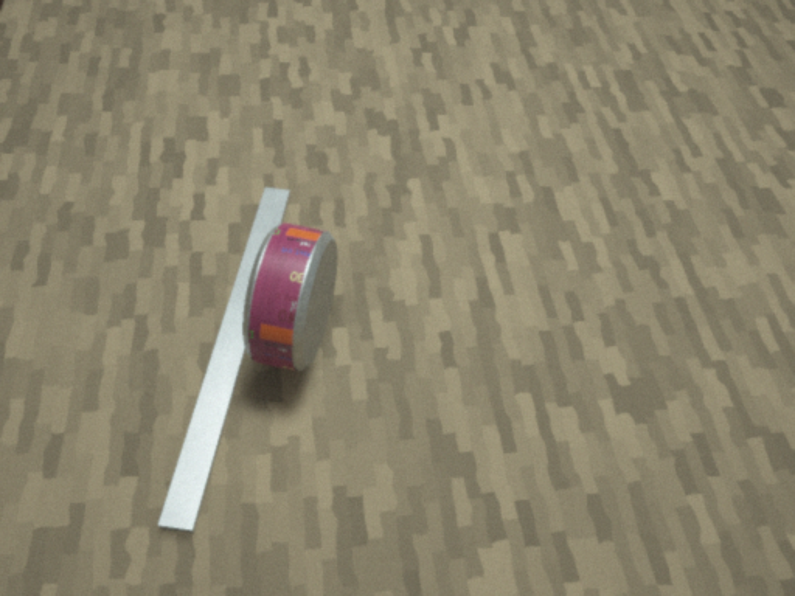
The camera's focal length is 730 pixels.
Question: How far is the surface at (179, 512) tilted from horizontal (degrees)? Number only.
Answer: 0

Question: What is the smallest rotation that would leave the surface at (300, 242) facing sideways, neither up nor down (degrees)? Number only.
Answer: 77

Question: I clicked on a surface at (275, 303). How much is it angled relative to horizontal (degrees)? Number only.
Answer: 41

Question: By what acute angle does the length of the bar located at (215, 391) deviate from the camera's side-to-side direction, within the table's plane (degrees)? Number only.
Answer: 83

